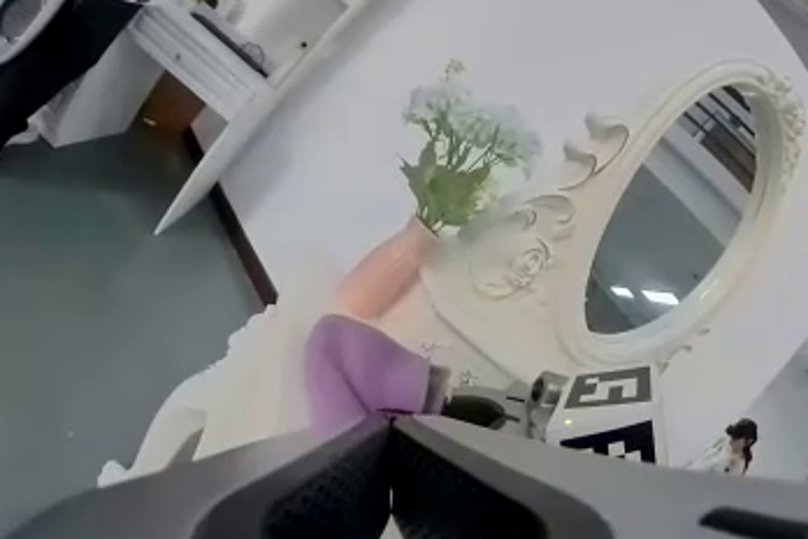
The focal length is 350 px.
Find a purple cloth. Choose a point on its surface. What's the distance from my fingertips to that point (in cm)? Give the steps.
Where the fingertips would meet: pixel (406, 407), depth ≈ 11.0 cm
Purple cloth: pixel (358, 370), depth ≈ 26.1 cm
Ahead = object depth - fingertip depth = 26.1 - 11.0 = 15.1 cm
Right of the fingertips ≈ -2.6 cm
Down from the fingertips ≈ 4.2 cm
Total distance = √(ahead² + right² + down²) = √(15.1² + (-2.6)² + 4.2²) = 15.9 cm
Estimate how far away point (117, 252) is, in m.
1.122
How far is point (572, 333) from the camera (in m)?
0.547
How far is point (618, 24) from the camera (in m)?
1.144
